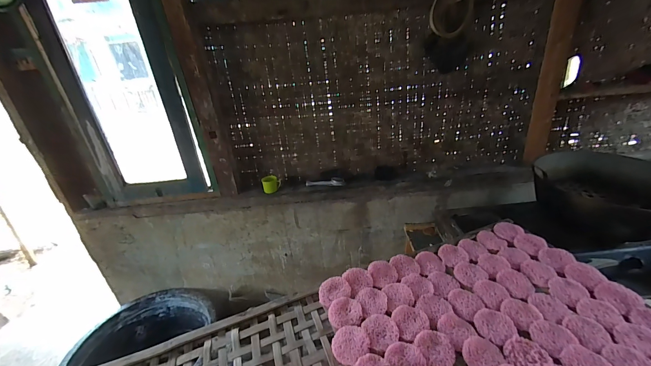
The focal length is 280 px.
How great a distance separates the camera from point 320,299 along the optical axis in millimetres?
699

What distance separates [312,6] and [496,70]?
0.883 meters

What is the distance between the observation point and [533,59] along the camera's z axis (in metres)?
1.322

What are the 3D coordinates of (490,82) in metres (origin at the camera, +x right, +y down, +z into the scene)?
(0.776, -0.473, 1.331)

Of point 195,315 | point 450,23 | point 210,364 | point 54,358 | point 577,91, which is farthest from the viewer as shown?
point 54,358

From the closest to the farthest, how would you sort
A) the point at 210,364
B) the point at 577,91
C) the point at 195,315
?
the point at 210,364
the point at 577,91
the point at 195,315

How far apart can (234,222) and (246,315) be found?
82.5 centimetres

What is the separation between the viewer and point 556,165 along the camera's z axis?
4.083 feet

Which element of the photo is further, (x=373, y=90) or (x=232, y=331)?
(x=373, y=90)

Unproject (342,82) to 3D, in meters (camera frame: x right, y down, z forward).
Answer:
(0.076, -0.464, 1.307)

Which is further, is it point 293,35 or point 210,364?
point 293,35

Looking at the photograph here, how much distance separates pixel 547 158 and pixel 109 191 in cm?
204.9

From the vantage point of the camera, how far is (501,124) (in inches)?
55.93

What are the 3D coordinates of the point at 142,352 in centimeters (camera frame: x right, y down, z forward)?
(-41.0, 38.1, 63.6)

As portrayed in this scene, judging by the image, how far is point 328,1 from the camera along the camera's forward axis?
3.798ft

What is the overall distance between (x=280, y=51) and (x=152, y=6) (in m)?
0.501

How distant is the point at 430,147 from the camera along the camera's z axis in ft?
4.761

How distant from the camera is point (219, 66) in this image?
49.64 inches

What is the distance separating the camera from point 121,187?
4.539ft

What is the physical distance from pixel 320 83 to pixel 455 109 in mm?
662

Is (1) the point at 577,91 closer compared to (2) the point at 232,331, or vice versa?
(2) the point at 232,331

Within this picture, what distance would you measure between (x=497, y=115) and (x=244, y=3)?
1269 mm

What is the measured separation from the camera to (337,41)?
1.233m
